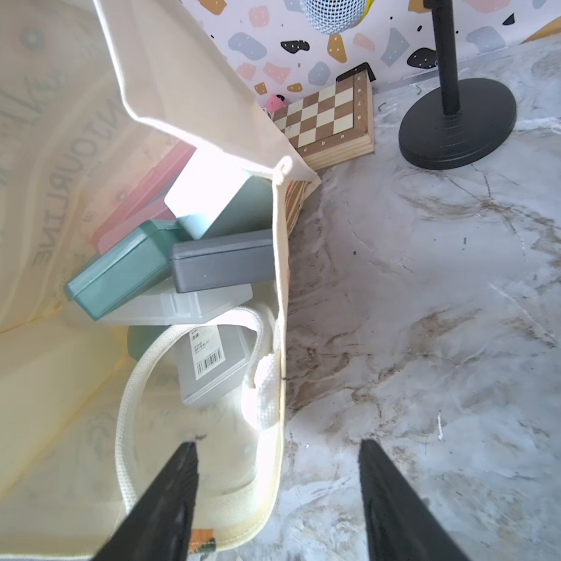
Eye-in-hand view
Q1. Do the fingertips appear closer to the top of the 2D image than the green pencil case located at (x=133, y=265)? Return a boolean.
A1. False.

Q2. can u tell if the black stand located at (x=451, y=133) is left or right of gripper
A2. The side of the gripper that the black stand located at (x=451, y=133) is on is the right.

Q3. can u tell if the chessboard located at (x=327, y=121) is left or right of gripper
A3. The side of the gripper that the chessboard located at (x=327, y=121) is on is the right.

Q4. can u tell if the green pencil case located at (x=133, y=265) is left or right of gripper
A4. The side of the gripper that the green pencil case located at (x=133, y=265) is on is the left.

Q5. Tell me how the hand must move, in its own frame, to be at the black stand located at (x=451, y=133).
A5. The TCP reaches the black stand located at (x=451, y=133) after a tool-frame translation of 182 millimeters to the right, 68 millimeters up and 305 millimeters forward.

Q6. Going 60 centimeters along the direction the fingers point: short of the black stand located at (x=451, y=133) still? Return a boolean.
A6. false

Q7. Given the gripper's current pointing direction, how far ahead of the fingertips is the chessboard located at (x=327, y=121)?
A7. In the gripper's forward direction, the gap from the tips to the chessboard located at (x=327, y=121) measures 402 millimeters.

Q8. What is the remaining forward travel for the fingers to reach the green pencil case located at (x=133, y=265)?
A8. For the fingertips to be even with the green pencil case located at (x=133, y=265), the arm must advance 123 millimeters.

